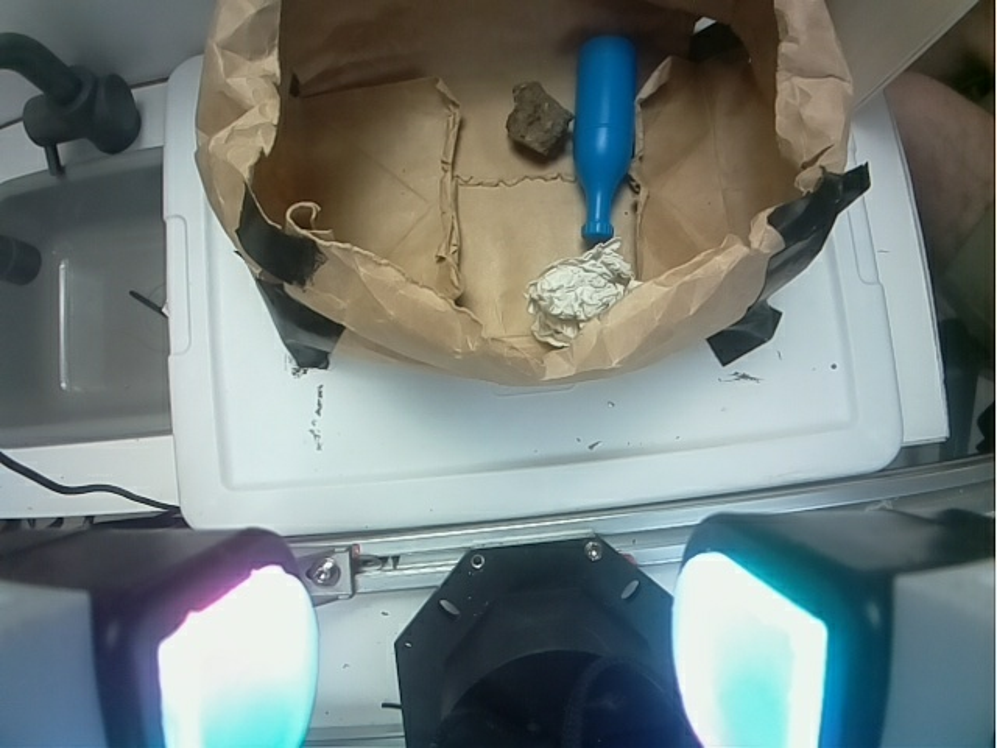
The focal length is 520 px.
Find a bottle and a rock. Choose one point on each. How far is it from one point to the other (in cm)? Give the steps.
Bottle: at (603, 125), depth ≈ 26.4 cm
Rock: at (538, 119), depth ≈ 27.3 cm
Difference across the image ≈ 3.4 cm
Depth difference = 27.3 − 26.4 = 0.9 cm
Straight-line distance = √(difference across the image² + depth difference²) = √(3.4² + 0.9²) = 3.5 cm
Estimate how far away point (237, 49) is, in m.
0.18
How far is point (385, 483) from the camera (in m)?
0.28
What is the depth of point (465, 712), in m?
0.19
